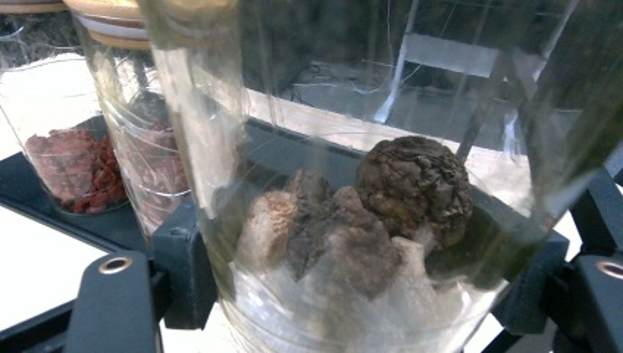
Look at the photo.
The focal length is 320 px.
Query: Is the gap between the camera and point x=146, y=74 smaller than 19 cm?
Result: yes
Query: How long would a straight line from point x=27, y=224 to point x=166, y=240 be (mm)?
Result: It's about 257 mm.
